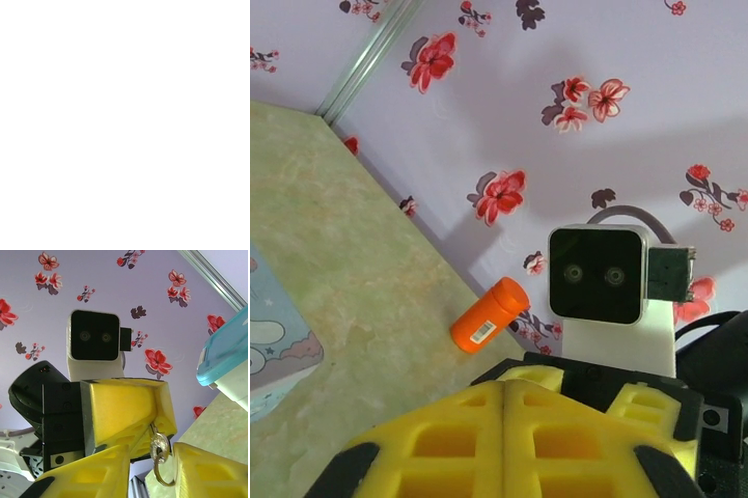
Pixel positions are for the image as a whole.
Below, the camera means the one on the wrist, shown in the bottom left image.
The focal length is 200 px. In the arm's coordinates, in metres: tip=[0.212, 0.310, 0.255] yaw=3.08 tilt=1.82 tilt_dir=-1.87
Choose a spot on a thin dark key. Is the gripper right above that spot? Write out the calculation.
Thin dark key: pixel (159, 443)
Where the gripper would land: (152, 454)
Error right in the picture ≈ 0.006 m
Error up in the picture ≈ 0.002 m
Picture right, in the arm's axes = (cos(yaw), sin(yaw)) = (cos(3.08), sin(3.08)) = (-0.998, 0.062)
Picture up, in the arm's axes = (-sin(yaw), cos(yaw)) = (-0.062, -0.998)
Move = error right × picture right + error up × picture up = 0.006 × (-0.998, 0.062) + 0.002 × (-0.062, -0.998) = (-0.006, -0.002) m
New position = tip + move = (0.212, 0.310) + (-0.006, -0.002) = (0.206, 0.308) m
Distance to move = √((-0.006)² + (-0.002)²) = 0.006 m
Lined up (within 0.02 m)? 0.006 < 0.02, so yes
